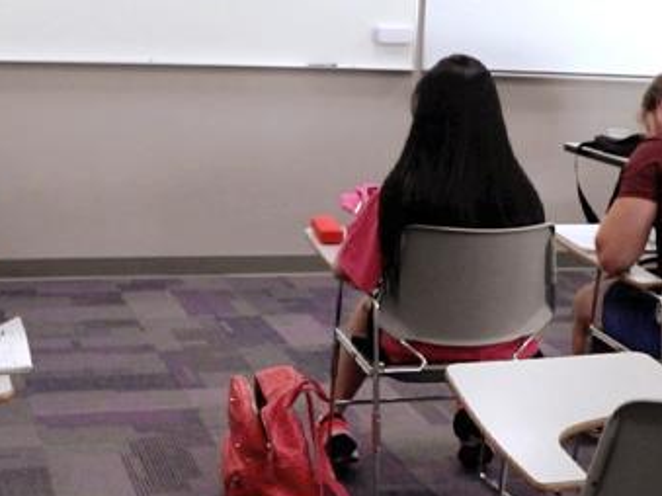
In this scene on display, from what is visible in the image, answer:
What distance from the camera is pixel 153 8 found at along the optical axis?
5653 mm

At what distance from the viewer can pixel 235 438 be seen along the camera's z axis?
3.41 m

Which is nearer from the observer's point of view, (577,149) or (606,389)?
(606,389)

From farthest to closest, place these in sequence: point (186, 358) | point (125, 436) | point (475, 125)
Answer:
point (186, 358) → point (125, 436) → point (475, 125)

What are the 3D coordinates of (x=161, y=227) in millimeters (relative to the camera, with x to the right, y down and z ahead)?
(-714, -83, 5878)

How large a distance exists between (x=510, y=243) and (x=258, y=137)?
9.72 ft

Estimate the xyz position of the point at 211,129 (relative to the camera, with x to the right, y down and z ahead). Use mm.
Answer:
(-495, -496, 5844)

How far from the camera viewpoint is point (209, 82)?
580 cm

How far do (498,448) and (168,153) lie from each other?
13.0 ft

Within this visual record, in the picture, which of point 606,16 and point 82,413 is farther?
point 606,16

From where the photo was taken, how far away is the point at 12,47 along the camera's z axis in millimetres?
5546

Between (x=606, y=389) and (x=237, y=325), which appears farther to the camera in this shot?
(x=237, y=325)

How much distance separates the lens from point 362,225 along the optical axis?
3.21m

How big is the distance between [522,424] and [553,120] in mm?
4255

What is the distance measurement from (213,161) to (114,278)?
0.65 m

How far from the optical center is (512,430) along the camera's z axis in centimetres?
210

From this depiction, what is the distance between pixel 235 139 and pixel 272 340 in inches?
48.4

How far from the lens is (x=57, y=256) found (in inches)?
228

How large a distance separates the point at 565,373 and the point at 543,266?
82 cm

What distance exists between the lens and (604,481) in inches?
73.8

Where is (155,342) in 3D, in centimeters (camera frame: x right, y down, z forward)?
(-62, 34, 490)

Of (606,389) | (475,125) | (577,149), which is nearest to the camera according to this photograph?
(606,389)

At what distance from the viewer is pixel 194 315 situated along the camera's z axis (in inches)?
208
